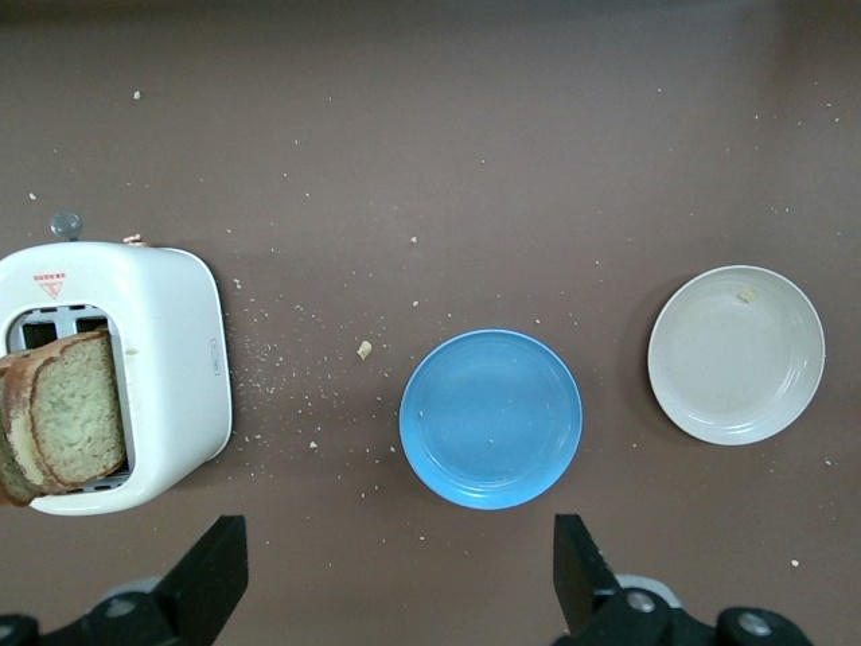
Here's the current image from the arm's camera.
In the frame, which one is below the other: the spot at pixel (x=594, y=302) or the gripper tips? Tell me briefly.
The gripper tips appear below the spot at pixel (x=594, y=302) in the frame.
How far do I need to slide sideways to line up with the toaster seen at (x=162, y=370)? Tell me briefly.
214 mm left.
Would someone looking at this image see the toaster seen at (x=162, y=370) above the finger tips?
Yes.
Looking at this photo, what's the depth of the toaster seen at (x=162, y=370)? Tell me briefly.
Somewhere near 424 mm.
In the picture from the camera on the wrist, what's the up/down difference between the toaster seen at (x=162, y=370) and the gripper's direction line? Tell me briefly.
Around 5 mm up, I think.
